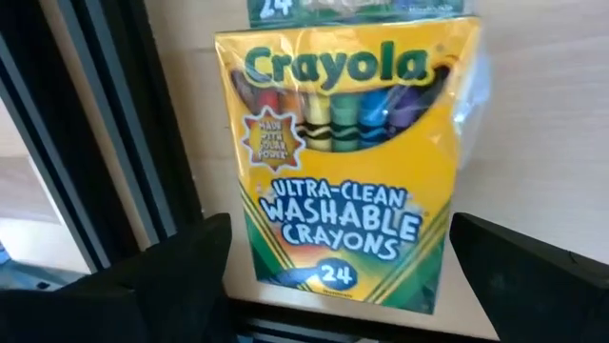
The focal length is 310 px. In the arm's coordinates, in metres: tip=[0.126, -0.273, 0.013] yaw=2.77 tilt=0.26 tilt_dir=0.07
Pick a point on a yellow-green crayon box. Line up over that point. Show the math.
Yellow-green crayon box: at (347, 174)
Spot straight below the gripper: (335, 228)
Offset right in the picture ≈ 0.004 m
Offset up in the picture ≈ 0.024 m
Picture right, in the arm's axes = (cos(yaw), sin(yaw)) = (cos(2.77), sin(2.77)) = (-0.932, 0.363)
Picture up, in the arm's axes = (-sin(yaw), cos(yaw)) = (-0.363, -0.932)
Move = offset right * picture right + offset up * picture up = 0.004 * (-0.932, 0.363) + 0.024 * (-0.363, -0.932) = (-0.012, -0.021) m
New position = tip + move = (0.126, -0.273) + (-0.012, -0.021) = (0.114, -0.294) m
Distance to move = sqrt((-0.012)^2 + (-0.021)^2) = 0.024 m
Lined up before moving (within 0.02 m)? 0.024 >= 0.02, so no
